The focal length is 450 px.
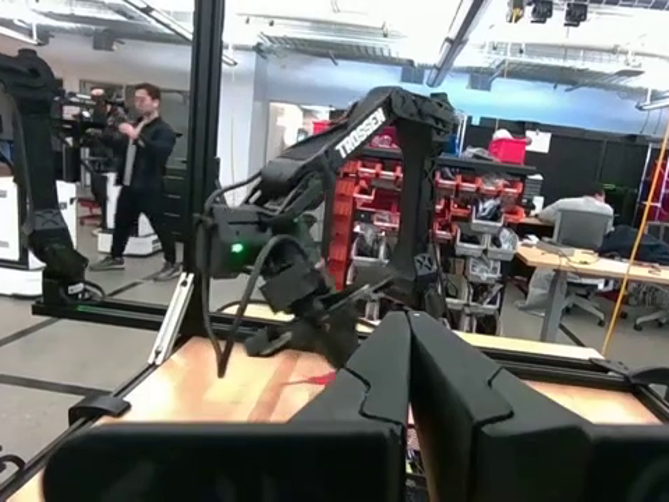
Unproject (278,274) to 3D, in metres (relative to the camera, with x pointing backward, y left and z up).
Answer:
(-0.490, 0.060, -0.025)

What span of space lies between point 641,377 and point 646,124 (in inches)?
188.55

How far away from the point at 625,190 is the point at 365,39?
2.884 m

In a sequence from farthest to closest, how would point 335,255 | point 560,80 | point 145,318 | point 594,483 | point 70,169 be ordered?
point 560,80 → point 70,169 → point 335,255 → point 145,318 → point 594,483

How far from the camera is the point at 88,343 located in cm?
250.3

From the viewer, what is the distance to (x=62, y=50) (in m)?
4.853

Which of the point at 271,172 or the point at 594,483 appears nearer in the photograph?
the point at 594,483

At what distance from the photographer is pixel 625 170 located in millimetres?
3640

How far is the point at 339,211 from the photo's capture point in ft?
8.326

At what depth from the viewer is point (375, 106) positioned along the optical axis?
575 millimetres

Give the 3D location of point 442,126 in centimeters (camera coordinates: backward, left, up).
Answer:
(-64.3, -15.6, 18.0)

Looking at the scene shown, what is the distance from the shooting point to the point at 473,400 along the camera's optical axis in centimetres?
6.2

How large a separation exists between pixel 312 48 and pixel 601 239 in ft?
11.765

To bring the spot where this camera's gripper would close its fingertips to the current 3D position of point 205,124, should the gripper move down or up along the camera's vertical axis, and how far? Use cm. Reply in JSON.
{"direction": "up", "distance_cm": 20.7}

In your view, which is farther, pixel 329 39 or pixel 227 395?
pixel 329 39

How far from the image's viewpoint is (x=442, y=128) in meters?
0.643

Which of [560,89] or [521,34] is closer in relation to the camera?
[521,34]

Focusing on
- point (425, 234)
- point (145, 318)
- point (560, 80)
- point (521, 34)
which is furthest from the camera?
point (560, 80)

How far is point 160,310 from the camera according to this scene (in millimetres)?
790

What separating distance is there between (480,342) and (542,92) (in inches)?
178.91

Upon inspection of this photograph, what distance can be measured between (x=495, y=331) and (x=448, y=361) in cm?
239.0

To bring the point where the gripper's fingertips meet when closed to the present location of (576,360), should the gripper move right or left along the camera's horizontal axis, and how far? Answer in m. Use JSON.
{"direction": "right", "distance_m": 0.404}

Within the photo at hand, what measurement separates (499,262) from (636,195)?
2249 mm

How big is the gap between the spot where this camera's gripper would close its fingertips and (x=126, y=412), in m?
0.526

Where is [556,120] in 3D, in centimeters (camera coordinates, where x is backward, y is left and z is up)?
(-451.3, -229.4, 134.4)

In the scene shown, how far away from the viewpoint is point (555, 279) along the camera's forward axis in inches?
97.06

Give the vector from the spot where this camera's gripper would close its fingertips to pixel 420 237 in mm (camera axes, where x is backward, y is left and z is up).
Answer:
(-567, -113, 39)
